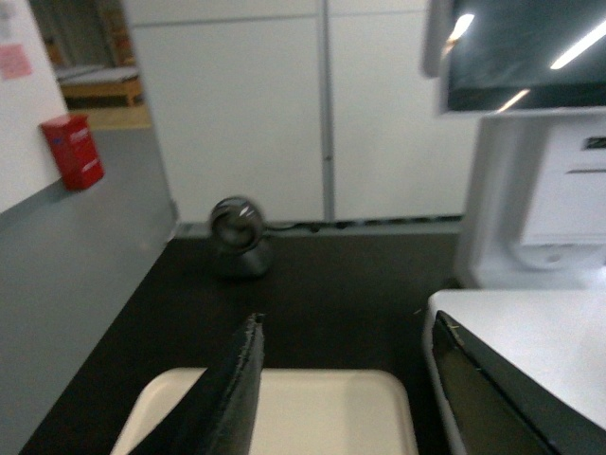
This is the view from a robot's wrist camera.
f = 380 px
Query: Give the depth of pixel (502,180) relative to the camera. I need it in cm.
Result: Looks like 45.4 centimeters.
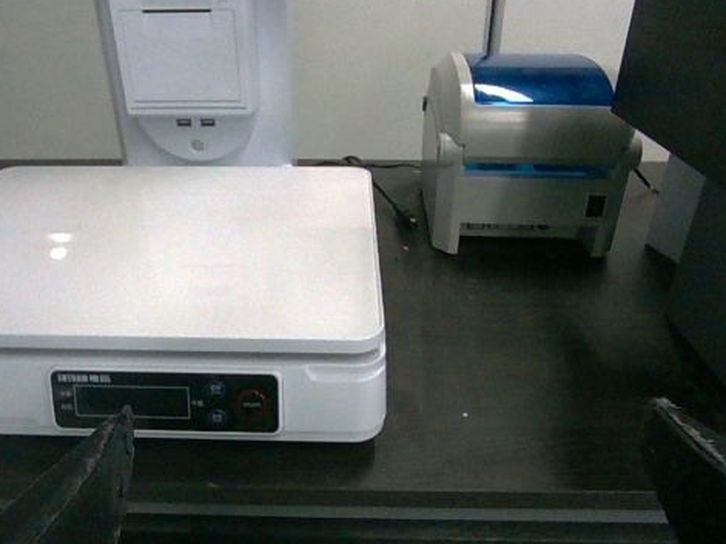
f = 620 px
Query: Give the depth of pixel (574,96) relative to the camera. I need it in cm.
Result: Looks like 56.0 centimeters.
